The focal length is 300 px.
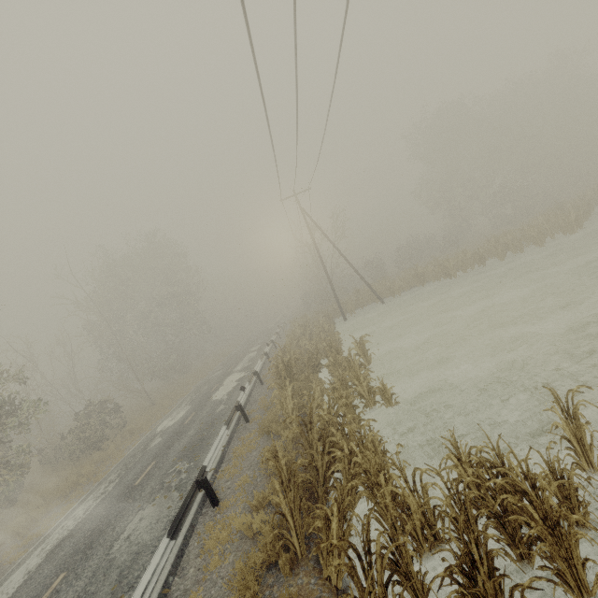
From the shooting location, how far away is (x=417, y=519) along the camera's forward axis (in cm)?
484

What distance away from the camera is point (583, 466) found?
4.95 metres

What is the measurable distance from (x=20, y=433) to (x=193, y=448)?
9.84 meters

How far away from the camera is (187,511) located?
24.4 feet

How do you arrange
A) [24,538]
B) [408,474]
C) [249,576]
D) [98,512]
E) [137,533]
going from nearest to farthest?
[249,576]
[408,474]
[137,533]
[98,512]
[24,538]

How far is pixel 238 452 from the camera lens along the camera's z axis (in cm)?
1059

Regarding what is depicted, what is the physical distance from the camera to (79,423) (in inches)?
838

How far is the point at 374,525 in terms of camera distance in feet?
20.1

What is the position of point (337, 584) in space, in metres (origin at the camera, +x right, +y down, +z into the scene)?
(0.64, 4.72, 4.95)

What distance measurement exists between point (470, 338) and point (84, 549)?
1517cm

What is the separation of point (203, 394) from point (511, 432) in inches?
773

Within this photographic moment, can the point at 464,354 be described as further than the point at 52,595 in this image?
Yes

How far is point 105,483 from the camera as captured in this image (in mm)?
13500

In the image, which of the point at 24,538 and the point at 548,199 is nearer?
the point at 24,538

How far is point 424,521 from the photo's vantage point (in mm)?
4805

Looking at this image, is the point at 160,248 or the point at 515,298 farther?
the point at 160,248

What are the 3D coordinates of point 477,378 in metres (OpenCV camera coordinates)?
(5.75, 2.57, 9.60)

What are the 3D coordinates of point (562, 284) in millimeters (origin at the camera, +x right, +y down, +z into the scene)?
(11945, -658, 13578)

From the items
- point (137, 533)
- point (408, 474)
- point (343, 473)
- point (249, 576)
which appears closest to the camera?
point (249, 576)

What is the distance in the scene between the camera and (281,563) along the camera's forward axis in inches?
211
